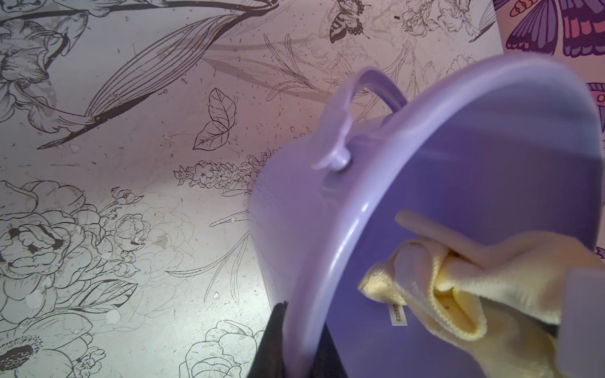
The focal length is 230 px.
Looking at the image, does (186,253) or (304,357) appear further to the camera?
(186,253)

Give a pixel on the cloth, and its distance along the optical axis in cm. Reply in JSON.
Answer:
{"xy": [457, 296], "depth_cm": 15.3}

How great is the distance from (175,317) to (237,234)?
3.67 inches

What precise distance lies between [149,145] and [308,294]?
8.82 inches

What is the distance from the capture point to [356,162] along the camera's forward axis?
2.57 inches

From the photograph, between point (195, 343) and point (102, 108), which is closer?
point (102, 108)

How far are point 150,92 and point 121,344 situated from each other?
22.2 cm

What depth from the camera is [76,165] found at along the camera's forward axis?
0.635 feet

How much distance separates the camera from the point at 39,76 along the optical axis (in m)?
0.186

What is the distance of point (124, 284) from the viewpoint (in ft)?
0.671

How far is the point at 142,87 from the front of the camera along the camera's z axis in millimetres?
215

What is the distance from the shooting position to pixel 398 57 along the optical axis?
34.9cm

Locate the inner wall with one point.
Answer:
[475, 166]

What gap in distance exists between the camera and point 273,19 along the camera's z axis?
0.270 metres

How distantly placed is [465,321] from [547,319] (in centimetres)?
4.3

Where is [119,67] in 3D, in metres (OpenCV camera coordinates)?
(-0.171, -0.107, 0.208)

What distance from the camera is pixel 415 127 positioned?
62 millimetres

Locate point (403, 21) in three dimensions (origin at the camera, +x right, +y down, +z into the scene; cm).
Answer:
(15.6, -24.3, 35.5)

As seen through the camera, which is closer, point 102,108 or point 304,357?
point 304,357
